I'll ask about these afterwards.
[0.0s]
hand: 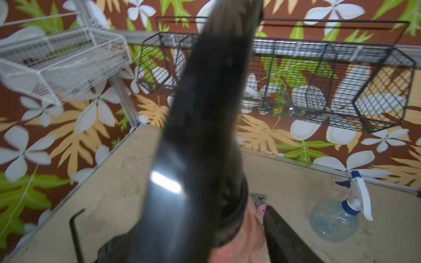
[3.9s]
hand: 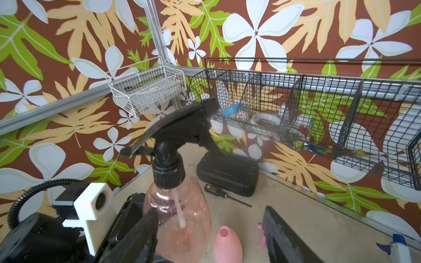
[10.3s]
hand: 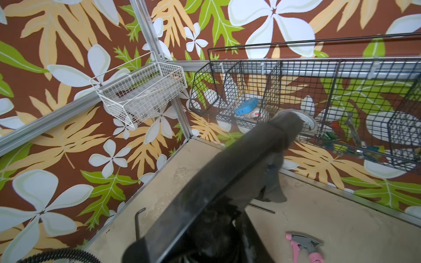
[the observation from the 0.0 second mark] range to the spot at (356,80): 37 centimeters
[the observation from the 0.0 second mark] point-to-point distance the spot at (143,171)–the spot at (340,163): 76 centimeters
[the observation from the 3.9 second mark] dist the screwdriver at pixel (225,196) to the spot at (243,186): 8 centimeters
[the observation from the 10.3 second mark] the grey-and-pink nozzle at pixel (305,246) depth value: 40 centimeters
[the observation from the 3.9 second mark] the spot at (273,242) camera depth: 8 centimeters
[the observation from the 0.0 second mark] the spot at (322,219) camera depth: 39 centimeters
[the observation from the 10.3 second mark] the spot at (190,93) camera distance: 69 centimeters
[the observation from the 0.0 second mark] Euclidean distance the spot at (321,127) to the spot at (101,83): 85 centimeters
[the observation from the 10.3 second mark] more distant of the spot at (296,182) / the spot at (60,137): The spot at (296,182)
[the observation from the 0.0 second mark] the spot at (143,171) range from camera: 58 centimeters
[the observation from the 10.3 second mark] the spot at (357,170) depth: 44 centimeters
